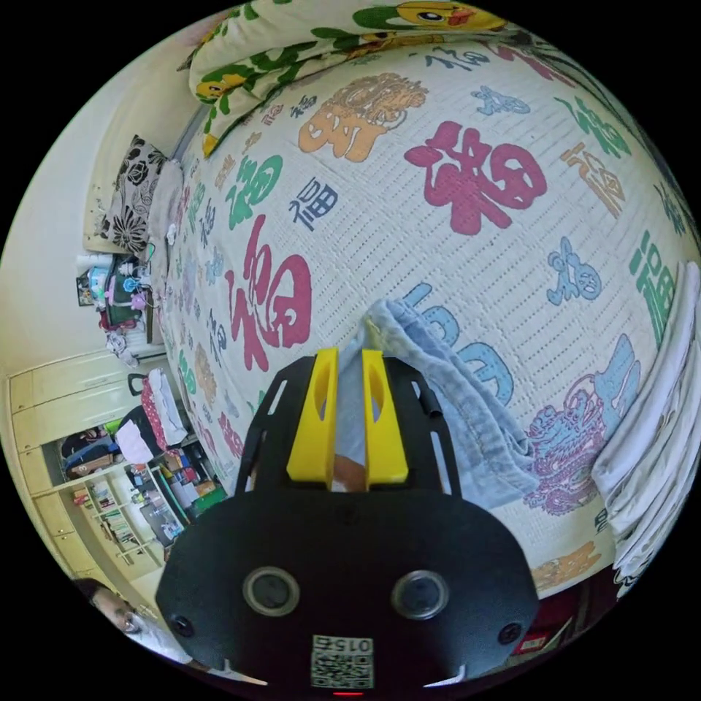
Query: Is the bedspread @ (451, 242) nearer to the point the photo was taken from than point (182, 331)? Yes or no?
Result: yes
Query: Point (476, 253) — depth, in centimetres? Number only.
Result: 13.7
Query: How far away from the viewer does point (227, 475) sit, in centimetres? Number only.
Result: 63.1
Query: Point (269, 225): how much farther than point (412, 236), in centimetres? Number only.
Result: 9.0
